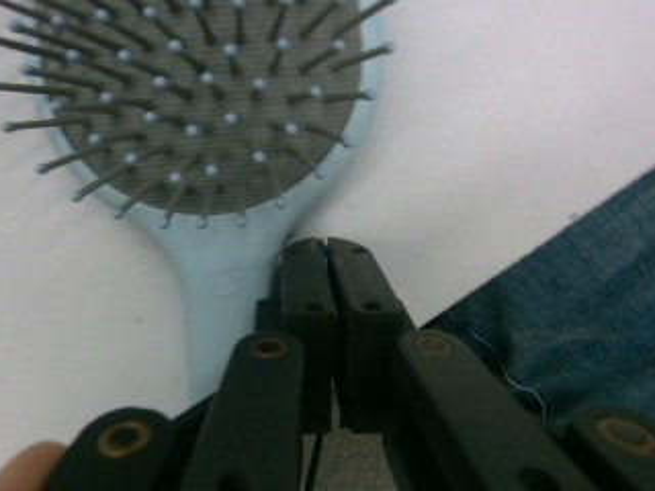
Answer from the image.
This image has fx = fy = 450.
How much more distant from the viewpoint is the spot at [299, 234] than the spot at [146, 213] (mm)? Tell me briefly.
Answer:
Around 27 mm deeper.
Guess how far the spot at [629, 156] is from the lens. Answer in mm. Answer in a sentence.
Answer:
That's 123 mm.
What's the distance from my viewpoint to the spot at [500, 23] (mm)? Answer in a sentence.
Answer:
It's 112 mm away.
What's the depth to the spot at [99, 285] (mm)? Tell me briefly.
Answer:
About 107 mm.
which is deeper the spot at [119, 35] or the spot at [46, 301]
Answer in a sentence.
Answer:
The spot at [46, 301], it's more distant.
